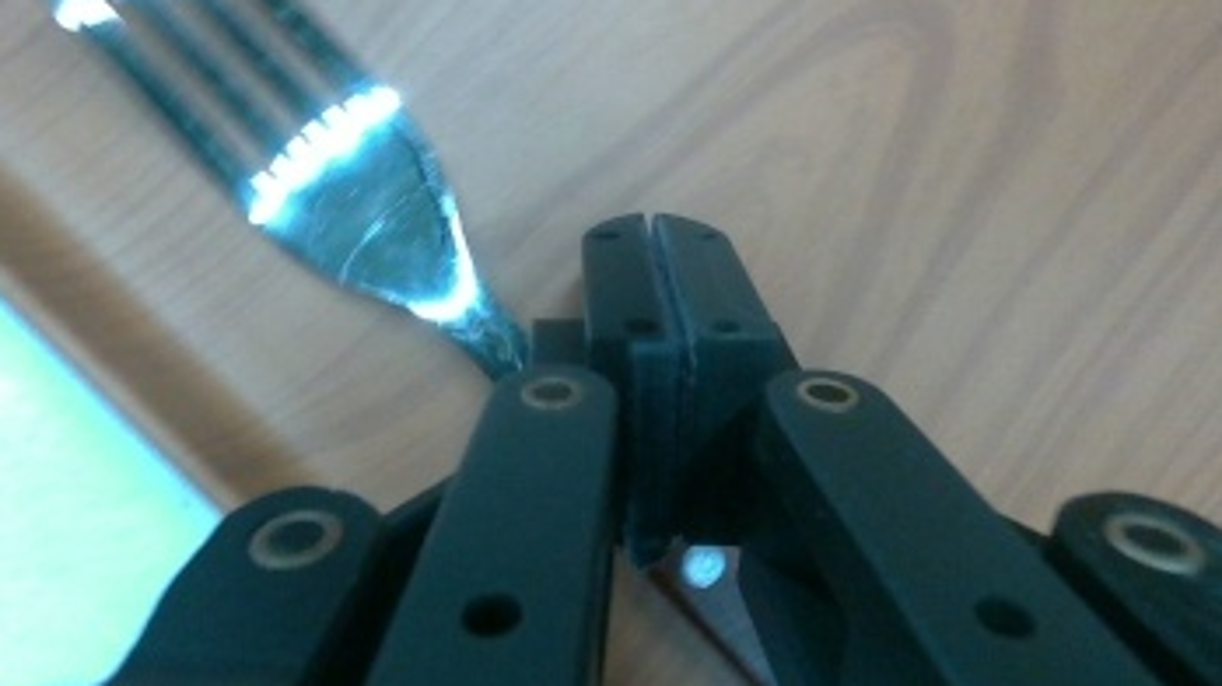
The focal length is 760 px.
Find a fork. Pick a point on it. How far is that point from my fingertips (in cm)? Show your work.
Where the fingertips would meet: at (629, 321), depth ≈ 10.8 cm
Fork: at (299, 134), depth ≈ 10.0 cm
Ahead = object depth − fingertip depth = 10.0 − 10.8 = -0.8 cm
Right of the fingertips ≈ -4.4 cm
Down from the fingertips ≈ -2.4 cm
Distance = √(ahead² + right² + down²) = √((-0.8)² + (-4.4)² + (-2.4)²) = 5.1 cm
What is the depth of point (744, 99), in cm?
11.0
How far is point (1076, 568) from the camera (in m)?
0.06
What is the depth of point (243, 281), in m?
0.10
